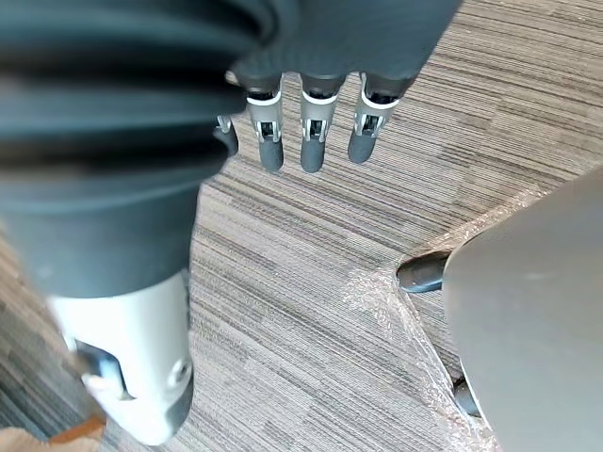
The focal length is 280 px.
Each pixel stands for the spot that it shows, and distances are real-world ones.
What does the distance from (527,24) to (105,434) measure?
134.2cm

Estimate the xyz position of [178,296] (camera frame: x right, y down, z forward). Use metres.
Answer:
(-0.035, 0.018, 0.085)

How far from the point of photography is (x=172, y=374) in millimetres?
91

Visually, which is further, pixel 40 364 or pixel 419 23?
pixel 40 364

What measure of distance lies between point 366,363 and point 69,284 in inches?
23.69

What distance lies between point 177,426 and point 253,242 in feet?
1.845

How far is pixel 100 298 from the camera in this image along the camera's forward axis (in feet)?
0.222

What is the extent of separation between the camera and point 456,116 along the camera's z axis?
22.38 inches

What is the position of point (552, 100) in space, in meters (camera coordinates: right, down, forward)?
(0.484, -0.257, 0.524)

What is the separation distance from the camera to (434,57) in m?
0.592

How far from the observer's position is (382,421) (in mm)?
558

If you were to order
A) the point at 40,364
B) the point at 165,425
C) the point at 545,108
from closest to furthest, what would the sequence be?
1. the point at 165,425
2. the point at 545,108
3. the point at 40,364

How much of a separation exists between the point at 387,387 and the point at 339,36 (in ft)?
2.057

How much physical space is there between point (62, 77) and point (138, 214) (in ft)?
0.089

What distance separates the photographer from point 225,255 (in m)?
0.689

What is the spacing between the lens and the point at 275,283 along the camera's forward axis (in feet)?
2.117

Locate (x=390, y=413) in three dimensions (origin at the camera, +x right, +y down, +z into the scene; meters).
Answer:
(0.189, 0.346, 0.556)

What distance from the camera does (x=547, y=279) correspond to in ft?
0.430

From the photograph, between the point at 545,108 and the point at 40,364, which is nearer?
the point at 545,108

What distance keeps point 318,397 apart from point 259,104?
24.31 inches

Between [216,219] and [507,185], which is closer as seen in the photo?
[507,185]

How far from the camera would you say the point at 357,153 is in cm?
15.6

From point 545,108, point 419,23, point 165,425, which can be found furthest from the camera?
point 545,108
